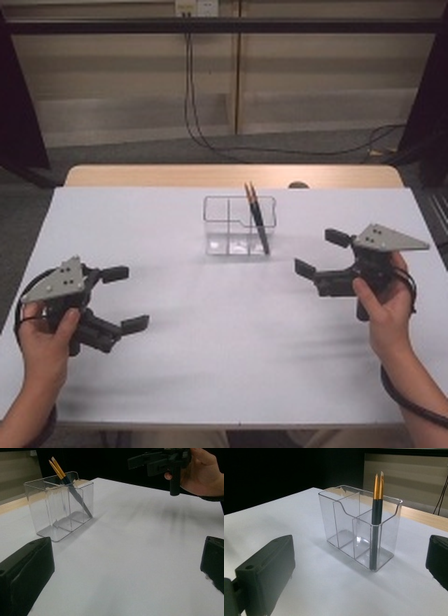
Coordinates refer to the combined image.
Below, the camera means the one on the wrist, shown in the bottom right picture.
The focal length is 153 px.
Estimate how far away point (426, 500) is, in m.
1.378
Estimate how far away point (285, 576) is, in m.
0.070
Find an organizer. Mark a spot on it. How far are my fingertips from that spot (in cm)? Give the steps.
Where the fingertips would meet: pixel (358, 540), depth ≈ 11.2 cm
Organizer: pixel (360, 526), depth ≈ 20.7 cm
Ahead = object depth - fingertip depth = 20.7 - 11.2 = 9.5 cm
Right of the fingertips ≈ 0.9 cm
Down from the fingertips ≈ -1.4 cm
Straight-line distance = √(ahead² + right² + down²) = √(9.5² + 0.9² + (-1.4)²) = 9.6 cm
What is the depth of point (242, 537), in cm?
34.4
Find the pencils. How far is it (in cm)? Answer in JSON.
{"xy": [377, 518], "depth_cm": 22.9}
